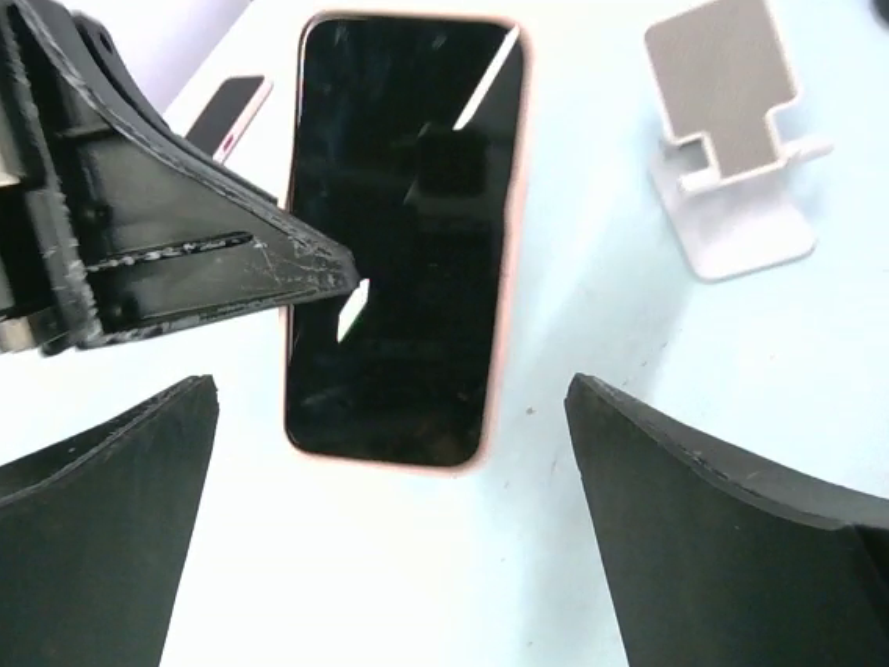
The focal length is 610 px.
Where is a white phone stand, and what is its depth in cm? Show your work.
Location: (717, 54)
Opposite edges: (682, 12), (782, 262)
Size in the image = √((782 − 682)² + (262 − 12)²) = 269 px
Real size ≈ 15.1 cm
Distance = focal length × real size / size in the image = 610 × 15.1 / 269 = 34.2 cm
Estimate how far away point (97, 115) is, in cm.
17.6
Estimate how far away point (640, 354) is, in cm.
35.8
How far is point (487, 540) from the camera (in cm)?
34.1
